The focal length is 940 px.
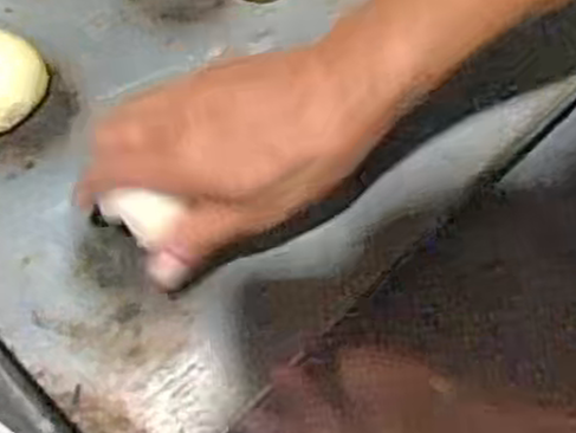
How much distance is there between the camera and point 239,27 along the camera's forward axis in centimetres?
55.6

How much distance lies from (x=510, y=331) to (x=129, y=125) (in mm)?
227

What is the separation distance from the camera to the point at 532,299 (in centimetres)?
50.9

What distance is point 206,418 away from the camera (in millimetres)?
479

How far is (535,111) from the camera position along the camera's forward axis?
531 mm

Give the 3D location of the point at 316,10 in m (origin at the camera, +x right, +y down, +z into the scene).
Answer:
(0.017, -0.123, 0.557)

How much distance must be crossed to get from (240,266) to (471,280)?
0.13 m

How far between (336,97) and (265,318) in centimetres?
14.6

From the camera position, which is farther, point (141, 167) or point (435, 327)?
point (435, 327)

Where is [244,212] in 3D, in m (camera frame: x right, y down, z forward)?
(-0.020, -0.002, 0.433)

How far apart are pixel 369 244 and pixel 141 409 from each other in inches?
5.84

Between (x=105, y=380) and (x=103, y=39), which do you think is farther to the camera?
(x=103, y=39)

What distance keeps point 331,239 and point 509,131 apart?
12.0 cm

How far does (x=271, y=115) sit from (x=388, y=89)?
0.06 m

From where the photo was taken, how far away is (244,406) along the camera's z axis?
486 mm

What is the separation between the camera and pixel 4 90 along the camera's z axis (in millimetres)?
513

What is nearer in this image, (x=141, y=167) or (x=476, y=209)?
(x=141, y=167)

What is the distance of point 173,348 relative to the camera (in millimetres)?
491

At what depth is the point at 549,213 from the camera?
52.2 centimetres

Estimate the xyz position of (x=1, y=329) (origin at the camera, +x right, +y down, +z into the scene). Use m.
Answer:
(-0.149, 0.058, 0.493)

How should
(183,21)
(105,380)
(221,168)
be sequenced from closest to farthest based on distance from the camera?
(221,168), (105,380), (183,21)

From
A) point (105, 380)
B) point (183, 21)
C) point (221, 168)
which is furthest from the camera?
point (183, 21)

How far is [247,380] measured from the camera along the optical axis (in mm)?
490
